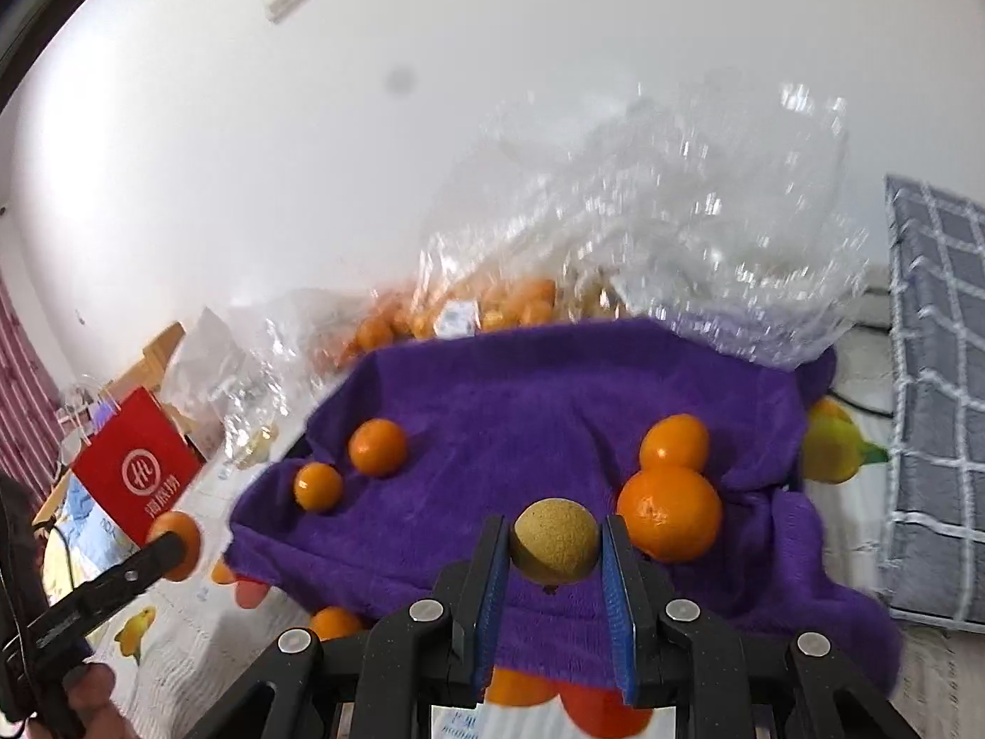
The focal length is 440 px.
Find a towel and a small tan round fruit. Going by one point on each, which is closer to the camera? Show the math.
Towel: at (510, 408), depth ≈ 30.1 cm
Small tan round fruit: at (555, 541), depth ≈ 11.1 cm
Compare the depths: 11.1 < 30.1
Closer to the camera: small tan round fruit
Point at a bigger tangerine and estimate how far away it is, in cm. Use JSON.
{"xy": [670, 514], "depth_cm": 15.9}
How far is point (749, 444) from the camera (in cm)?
20.7
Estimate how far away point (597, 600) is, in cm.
17.3
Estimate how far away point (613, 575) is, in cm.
9.8
